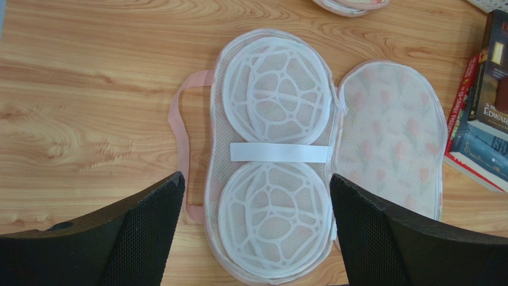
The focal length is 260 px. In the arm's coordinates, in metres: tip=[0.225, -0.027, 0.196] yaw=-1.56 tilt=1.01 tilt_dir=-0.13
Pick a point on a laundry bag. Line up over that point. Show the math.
Laundry bag: pixel (274, 161)
Spot straight below the gripper: (226, 176)
Error right in the picture: about 0.060 m
Error up in the picture: about 0.019 m
Picture right, in the arm's axes = (cos(yaw), sin(yaw)) = (cos(-1.56), sin(-1.56)) = (0.011, -1.000)
Picture up, in the arm's axes = (-sin(yaw), cos(yaw)) = (1.000, 0.011)
Move = error right * picture right + error up * picture up = 0.060 * (0.011, -1.000) + 0.019 * (1.000, 0.011) = (0.020, -0.060) m
Goal = tip + move = (0.225, -0.027) + (0.020, -0.060) = (0.245, -0.087) m
Length of the move = sqrt(0.020^2 + (-0.060)^2) = 0.063 m
Lined up before the move (within 0.02 m)? 0.063 >= 0.02, so no
